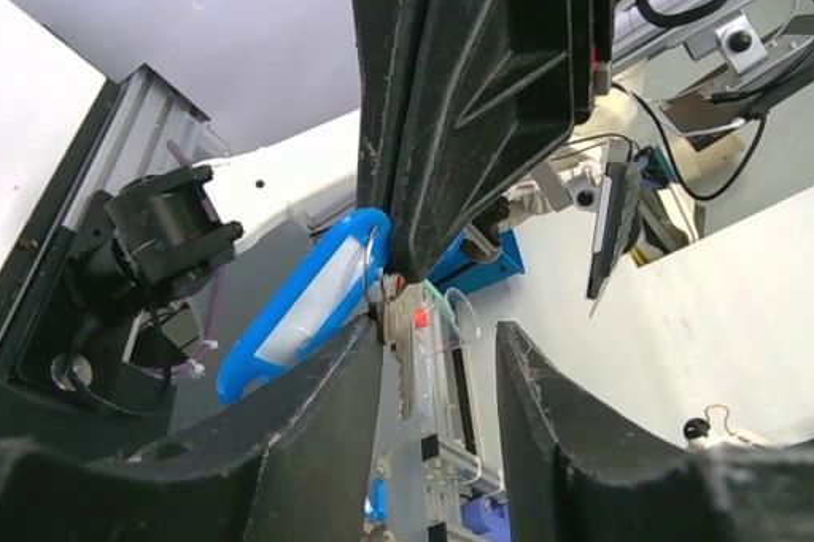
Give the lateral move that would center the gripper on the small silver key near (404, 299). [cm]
Left by 0.7 centimetres
